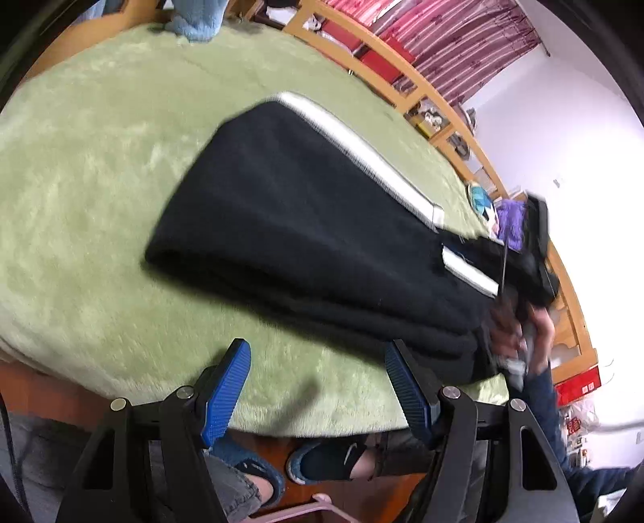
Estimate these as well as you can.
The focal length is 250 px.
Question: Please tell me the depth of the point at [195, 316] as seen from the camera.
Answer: 11.5 cm from the camera.

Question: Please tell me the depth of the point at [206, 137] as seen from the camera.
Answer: 17.0 cm from the camera.

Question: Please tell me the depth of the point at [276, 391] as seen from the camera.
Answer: 12.3 cm from the camera.

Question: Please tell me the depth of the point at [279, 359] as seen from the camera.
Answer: 13.2 cm from the camera.

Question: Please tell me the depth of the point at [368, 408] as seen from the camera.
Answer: 15.2 cm from the camera.

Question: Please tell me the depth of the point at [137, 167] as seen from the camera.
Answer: 11.8 cm from the camera.

